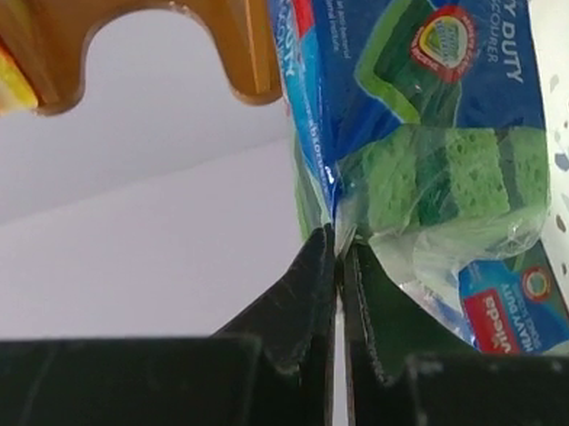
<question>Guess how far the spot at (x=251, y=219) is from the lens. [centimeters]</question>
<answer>101.3 centimeters.</answer>
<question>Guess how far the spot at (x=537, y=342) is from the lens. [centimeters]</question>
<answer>39.8 centimeters.</answer>
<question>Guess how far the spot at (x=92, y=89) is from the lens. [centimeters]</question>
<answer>77.3 centimeters.</answer>
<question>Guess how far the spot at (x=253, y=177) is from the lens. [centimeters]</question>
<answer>104.5 centimeters.</answer>
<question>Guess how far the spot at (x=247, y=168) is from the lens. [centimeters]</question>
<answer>105.2 centimeters.</answer>
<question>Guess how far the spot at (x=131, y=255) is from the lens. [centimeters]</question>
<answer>99.2 centimeters.</answer>
